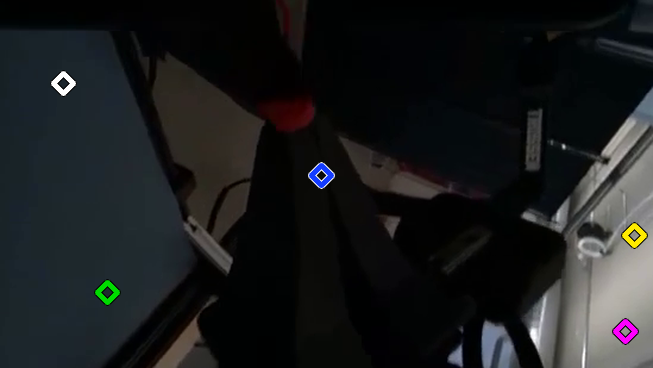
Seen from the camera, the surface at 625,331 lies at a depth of 3366 millimetres.
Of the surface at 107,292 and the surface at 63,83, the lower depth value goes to the surface at 63,83.
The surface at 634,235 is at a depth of 3715 millimetres.
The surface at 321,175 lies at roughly 87 millimetres from the camera.
